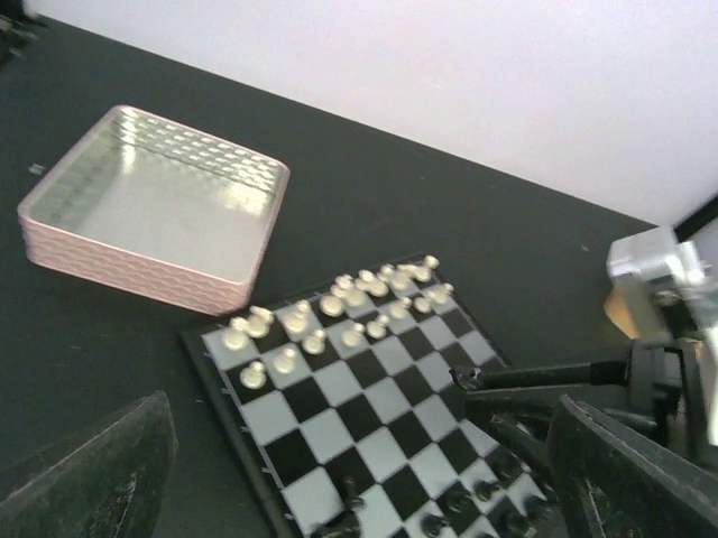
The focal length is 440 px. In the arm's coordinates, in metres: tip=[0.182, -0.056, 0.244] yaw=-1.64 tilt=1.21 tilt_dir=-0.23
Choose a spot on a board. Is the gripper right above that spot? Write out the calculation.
Board: at (367, 414)
Spot straight below the gripper: below the picture
Error right in the picture ≈ 0.098 m
Error up in the picture ≈ 0.112 m
Picture right, in the arm's axes = (cos(yaw), sin(yaw)) = (cos(-1.64), sin(-1.64)) = (-0.069, -0.998)
Picture up, in the arm's axes = (-sin(yaw), cos(yaw)) = (0.998, -0.069)
Move = error right × picture right + error up × picture up = 0.098 × (-0.069, -0.998) + 0.112 × (0.998, -0.069) = (0.105, -0.106) m
Target = tip + move = (0.182, -0.056) + (0.105, -0.106) = (0.287, -0.162) m
Length of the move = √(0.105² + (-0.106)²) = 0.149 m
Lined up (within 0.02 m)? 0.149 ≥ 0.02, so no
